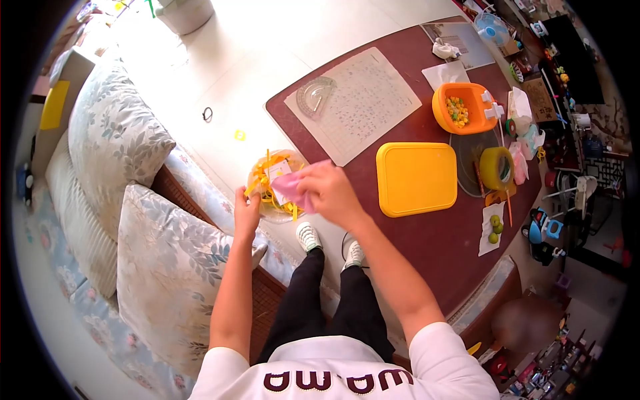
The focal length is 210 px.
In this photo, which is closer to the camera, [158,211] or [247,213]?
[247,213]

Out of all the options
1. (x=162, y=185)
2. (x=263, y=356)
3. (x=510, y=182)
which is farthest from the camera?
(x=162, y=185)

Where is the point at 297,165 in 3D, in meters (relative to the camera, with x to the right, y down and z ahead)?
(-0.070, -0.095, 0.506)

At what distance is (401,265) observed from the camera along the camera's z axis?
0.311 m

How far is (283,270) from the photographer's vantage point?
80.4 centimetres

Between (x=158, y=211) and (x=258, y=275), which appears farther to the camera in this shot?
(x=258, y=275)

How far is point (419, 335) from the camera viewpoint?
0.762ft

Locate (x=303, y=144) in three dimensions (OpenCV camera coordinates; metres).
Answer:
(-0.045, -0.115, 0.392)

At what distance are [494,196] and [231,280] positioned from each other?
2.373 ft

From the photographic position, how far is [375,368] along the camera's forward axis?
221mm

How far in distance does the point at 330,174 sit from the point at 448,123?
273 mm

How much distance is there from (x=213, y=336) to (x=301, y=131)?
0.422 meters

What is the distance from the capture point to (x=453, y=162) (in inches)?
16.34

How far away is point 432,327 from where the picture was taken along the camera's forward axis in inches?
8.89

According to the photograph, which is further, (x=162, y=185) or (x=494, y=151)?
(x=162, y=185)

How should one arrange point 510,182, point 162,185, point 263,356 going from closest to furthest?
1. point 263,356
2. point 510,182
3. point 162,185

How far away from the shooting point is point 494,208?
479 mm

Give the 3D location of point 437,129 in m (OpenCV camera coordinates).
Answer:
(0.268, -0.176, 0.416)

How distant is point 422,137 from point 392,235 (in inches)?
30.26

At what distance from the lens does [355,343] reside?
38.4 cm

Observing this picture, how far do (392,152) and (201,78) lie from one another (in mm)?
1139

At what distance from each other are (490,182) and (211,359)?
0.727 meters

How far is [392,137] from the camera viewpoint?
407 mm
